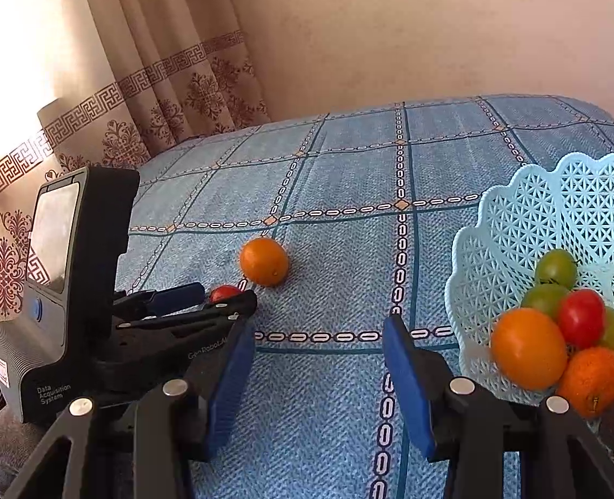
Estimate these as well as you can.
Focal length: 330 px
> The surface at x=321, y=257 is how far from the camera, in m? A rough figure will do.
0.27 m
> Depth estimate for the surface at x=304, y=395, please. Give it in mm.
188 mm
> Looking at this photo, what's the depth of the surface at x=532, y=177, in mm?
186 mm
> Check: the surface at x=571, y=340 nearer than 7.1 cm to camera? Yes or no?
no
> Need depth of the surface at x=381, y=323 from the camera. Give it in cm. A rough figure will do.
21 cm
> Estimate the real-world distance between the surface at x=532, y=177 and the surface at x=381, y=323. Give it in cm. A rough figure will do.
15 cm
